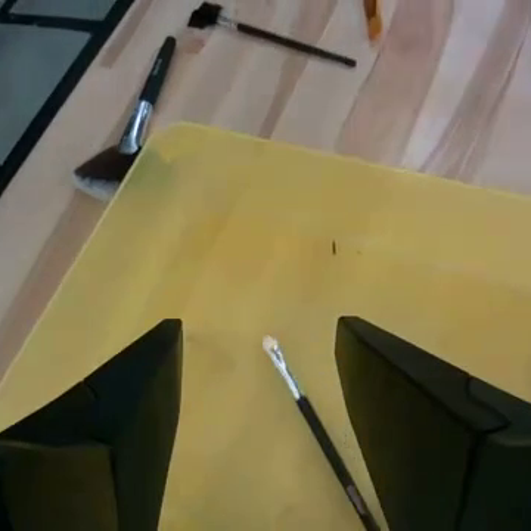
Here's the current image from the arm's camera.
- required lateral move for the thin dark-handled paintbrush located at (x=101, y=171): left
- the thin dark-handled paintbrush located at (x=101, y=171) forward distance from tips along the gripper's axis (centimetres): 24
